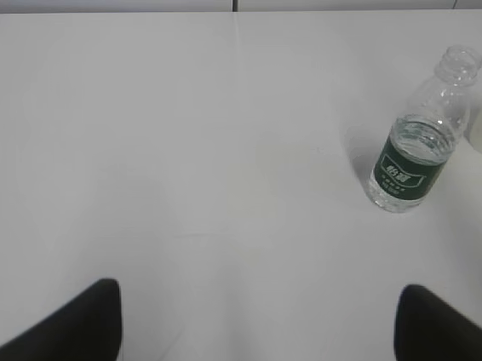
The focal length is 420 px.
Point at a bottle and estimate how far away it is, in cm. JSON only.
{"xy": [413, 145], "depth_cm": 37.3}
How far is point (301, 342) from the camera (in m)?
0.339
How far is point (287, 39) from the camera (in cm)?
62.6
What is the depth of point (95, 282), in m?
0.358
